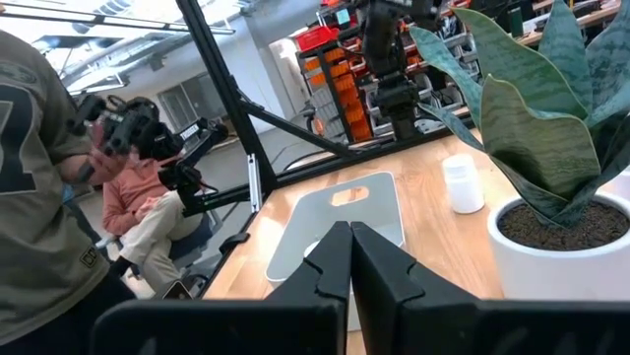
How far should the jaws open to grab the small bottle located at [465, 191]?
3.9 cm
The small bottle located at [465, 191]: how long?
7.6 cm
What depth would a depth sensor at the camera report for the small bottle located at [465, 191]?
40.7 cm
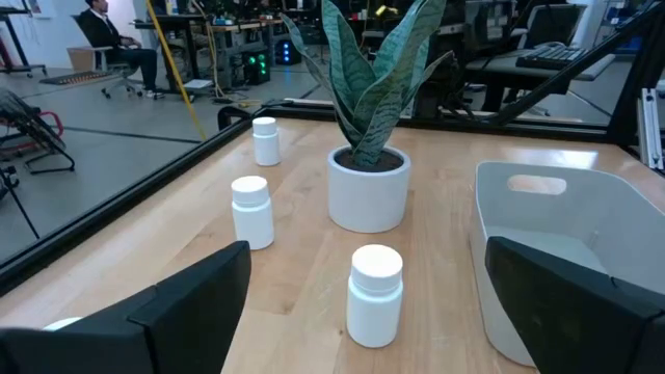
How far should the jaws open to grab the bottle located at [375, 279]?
3.7 cm
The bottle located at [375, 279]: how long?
7.9 cm
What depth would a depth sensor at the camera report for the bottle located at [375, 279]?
22.7 cm
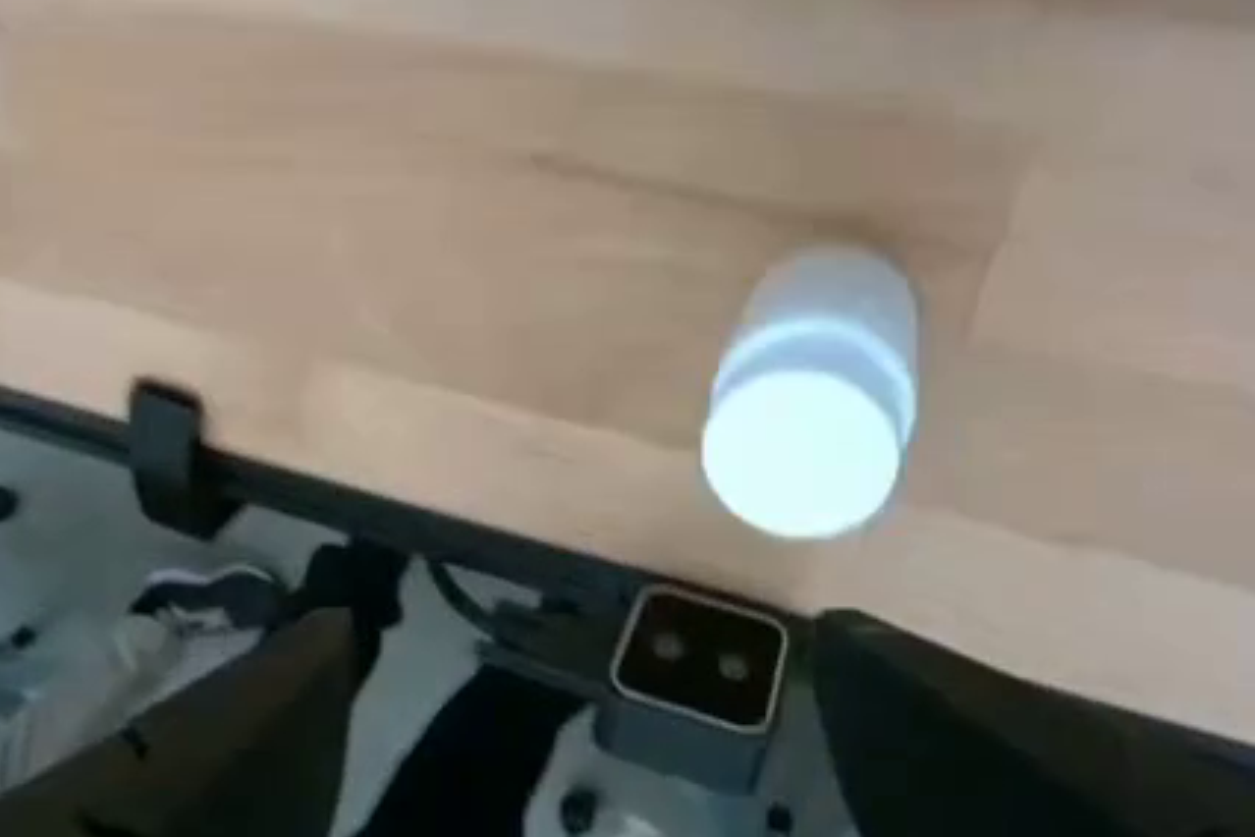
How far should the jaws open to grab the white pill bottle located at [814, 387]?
3.7 cm
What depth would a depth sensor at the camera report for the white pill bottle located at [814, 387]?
17.0 cm
